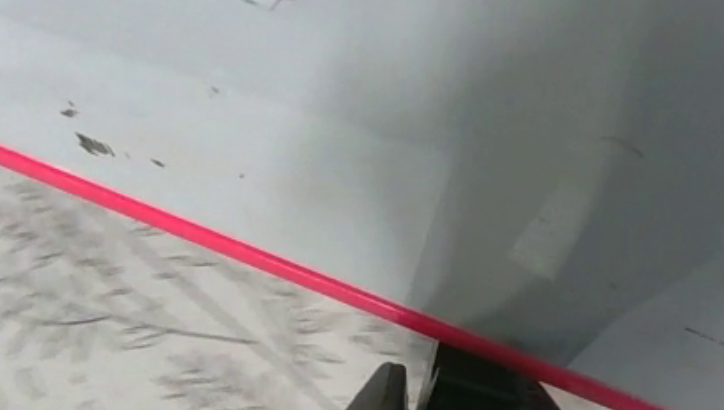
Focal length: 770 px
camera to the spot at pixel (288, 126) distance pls About 15.8 cm
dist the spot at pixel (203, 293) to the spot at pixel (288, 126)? About 4.1 cm
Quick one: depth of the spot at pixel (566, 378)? About 15.5 cm
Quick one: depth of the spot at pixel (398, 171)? About 15.5 cm
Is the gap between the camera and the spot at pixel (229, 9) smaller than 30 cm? Yes
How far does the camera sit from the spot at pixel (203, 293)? About 16.9 cm
